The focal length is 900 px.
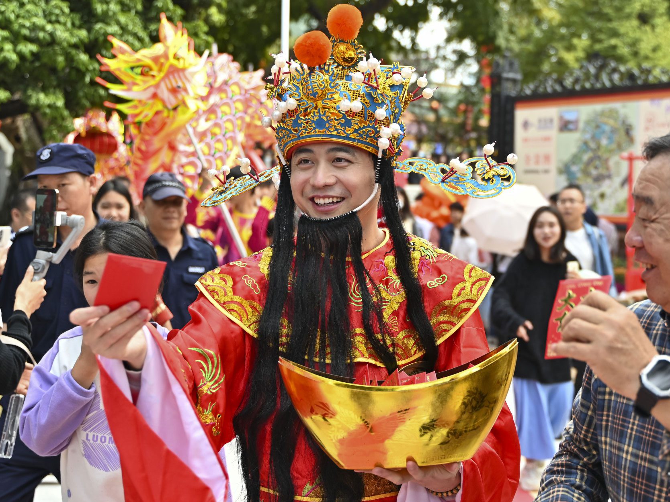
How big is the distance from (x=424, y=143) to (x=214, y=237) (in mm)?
13647

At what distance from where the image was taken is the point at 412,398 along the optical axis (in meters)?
1.71

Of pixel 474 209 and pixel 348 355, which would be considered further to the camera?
pixel 474 209

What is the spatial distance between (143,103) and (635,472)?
4.83 metres

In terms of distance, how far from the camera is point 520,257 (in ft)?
18.8

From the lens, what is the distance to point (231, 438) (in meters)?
2.27

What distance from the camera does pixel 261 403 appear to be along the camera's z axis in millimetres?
2201

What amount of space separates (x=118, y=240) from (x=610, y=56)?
68.1 ft

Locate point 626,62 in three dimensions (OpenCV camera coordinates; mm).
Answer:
(7115, -4600, 21763)

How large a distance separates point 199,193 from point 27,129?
8.00 m

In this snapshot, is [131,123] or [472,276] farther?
[131,123]

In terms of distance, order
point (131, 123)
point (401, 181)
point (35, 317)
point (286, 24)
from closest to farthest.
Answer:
point (286, 24), point (35, 317), point (131, 123), point (401, 181)

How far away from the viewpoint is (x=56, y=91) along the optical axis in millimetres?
9665

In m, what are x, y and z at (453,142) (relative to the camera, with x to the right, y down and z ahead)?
(2.61, -2.40, 19.80)

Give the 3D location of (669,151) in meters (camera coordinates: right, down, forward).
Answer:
(0.63, -0.19, 1.67)

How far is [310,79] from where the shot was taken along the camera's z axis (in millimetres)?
2362

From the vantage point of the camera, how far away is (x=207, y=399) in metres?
2.09

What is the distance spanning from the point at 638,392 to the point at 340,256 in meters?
1.03

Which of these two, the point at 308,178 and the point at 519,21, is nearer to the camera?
the point at 308,178

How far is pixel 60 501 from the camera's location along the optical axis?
511 cm

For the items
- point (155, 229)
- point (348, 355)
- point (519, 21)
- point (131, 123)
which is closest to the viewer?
point (348, 355)

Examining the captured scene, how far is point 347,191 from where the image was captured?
2.33 meters

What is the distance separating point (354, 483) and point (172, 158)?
4383mm
